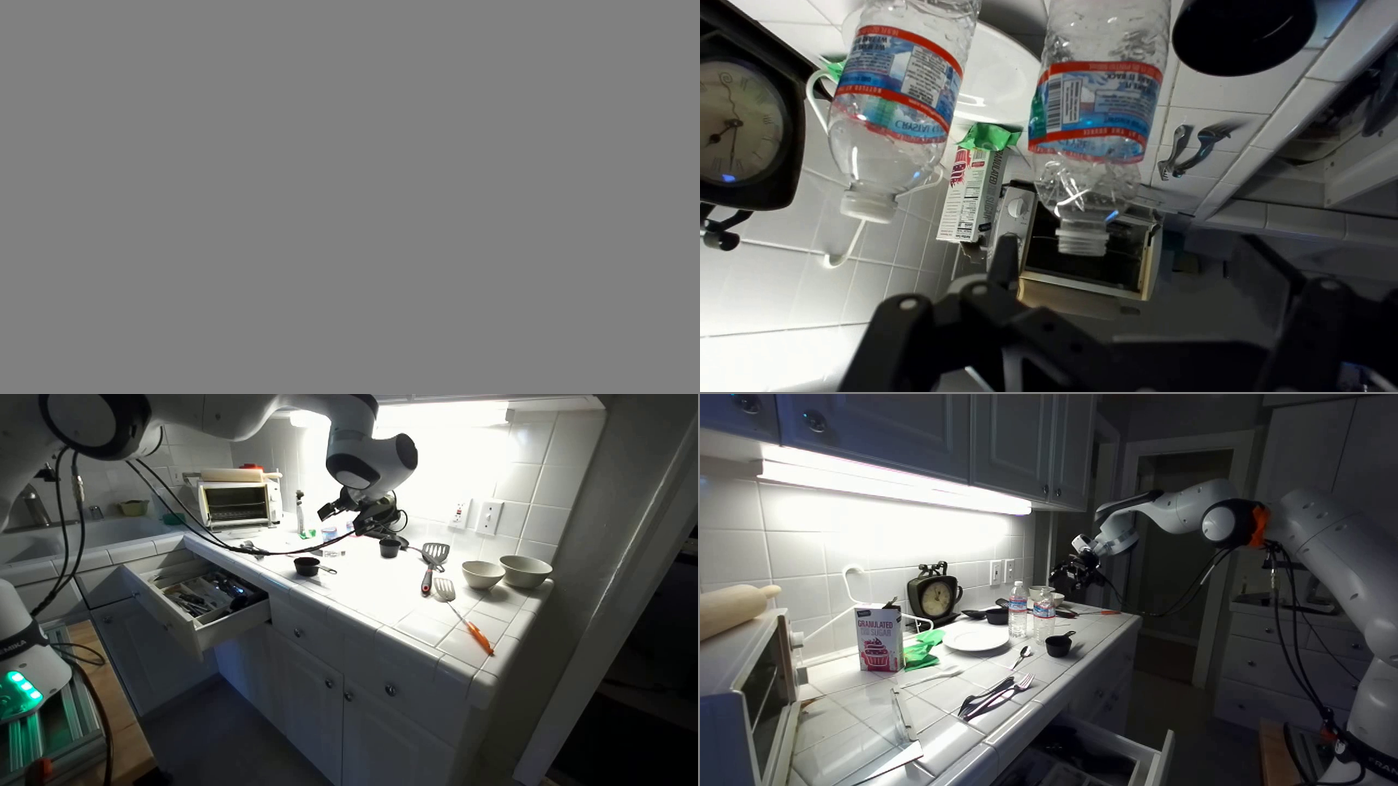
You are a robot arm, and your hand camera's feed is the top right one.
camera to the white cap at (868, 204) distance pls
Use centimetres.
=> It's roughly 21.3 centimetres from the lens.
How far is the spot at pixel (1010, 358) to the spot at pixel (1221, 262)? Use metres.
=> Estimated: 1.485 metres.
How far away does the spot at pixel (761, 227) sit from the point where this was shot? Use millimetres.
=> The spot at pixel (761, 227) sits about 517 millimetres away.
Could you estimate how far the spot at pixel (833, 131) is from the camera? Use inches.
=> The camera is 8.2 inches from the spot at pixel (833, 131).
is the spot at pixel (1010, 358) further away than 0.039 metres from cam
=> yes
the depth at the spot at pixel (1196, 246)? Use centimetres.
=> The spot at pixel (1196, 246) sits about 127.7 centimetres away.
